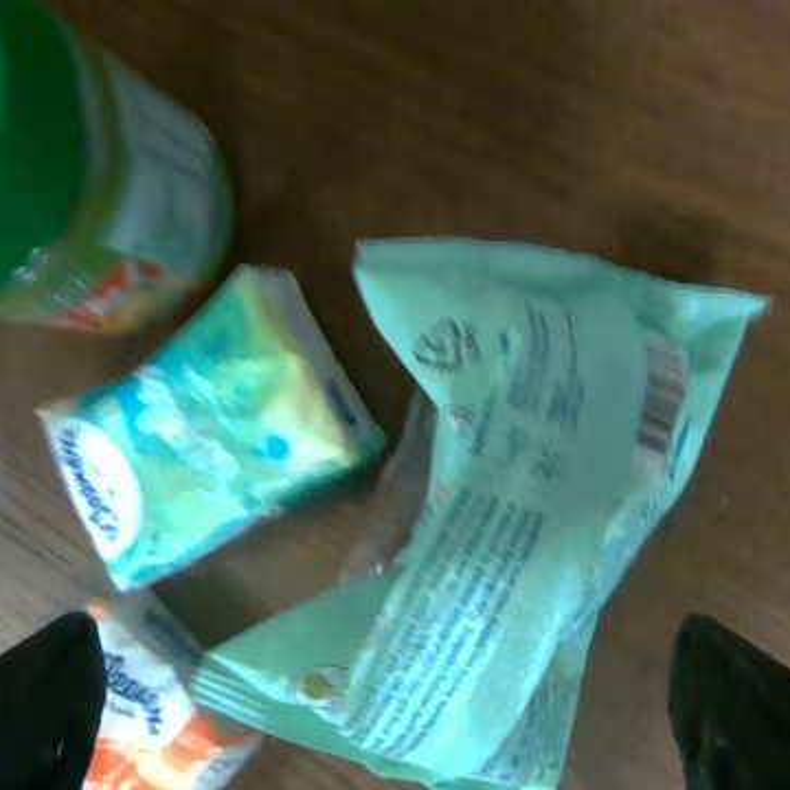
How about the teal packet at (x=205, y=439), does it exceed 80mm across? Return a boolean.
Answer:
false
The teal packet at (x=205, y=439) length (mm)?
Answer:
74mm
